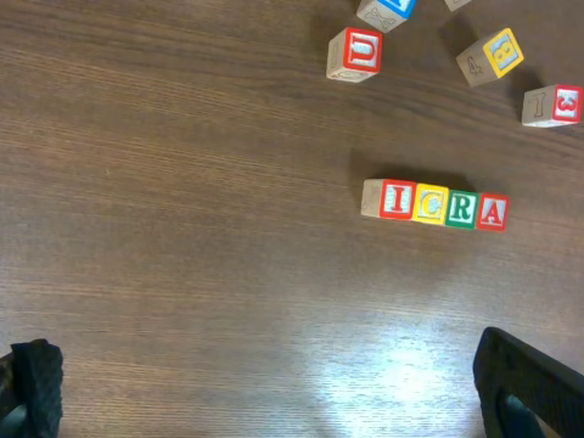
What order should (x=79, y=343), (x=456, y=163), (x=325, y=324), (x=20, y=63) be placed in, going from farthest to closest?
(x=456, y=163) > (x=325, y=324) > (x=79, y=343) > (x=20, y=63)

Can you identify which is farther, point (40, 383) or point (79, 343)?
point (79, 343)

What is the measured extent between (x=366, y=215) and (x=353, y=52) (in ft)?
0.428

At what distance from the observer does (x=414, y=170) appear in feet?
1.162

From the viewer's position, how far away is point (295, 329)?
33.3 cm

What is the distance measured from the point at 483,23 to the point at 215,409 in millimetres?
404

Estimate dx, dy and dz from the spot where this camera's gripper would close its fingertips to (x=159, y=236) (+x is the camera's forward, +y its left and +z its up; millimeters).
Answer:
(197, 90, 21)

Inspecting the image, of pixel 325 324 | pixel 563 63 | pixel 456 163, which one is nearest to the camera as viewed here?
pixel 325 324

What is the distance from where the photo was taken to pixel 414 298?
0.367 meters

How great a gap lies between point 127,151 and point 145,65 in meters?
0.064

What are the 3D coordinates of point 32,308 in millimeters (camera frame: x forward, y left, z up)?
(268, 187, -65)

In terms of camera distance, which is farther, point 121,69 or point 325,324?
point 325,324

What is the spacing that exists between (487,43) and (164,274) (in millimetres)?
314

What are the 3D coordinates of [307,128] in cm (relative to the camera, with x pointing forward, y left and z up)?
(32.0, -1.2, 7.3)

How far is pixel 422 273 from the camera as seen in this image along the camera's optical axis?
367mm

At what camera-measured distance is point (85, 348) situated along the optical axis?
0.282 meters

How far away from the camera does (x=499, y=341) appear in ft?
0.296

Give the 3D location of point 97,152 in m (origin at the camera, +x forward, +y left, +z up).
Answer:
(0.273, 0.140, 0.048)

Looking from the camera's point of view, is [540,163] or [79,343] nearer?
[79,343]

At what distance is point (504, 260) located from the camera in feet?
1.292

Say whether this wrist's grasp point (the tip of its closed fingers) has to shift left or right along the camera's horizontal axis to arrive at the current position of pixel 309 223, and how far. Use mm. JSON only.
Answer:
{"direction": "right", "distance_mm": 23}

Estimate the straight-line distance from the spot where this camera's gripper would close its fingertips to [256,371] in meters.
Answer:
0.250

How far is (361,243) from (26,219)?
0.261 metres

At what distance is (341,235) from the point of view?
338mm

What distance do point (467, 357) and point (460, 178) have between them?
17.1cm

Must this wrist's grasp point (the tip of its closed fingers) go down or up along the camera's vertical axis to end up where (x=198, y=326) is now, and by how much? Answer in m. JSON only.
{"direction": "down", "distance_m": 0.051}

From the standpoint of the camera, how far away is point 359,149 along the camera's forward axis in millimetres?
336
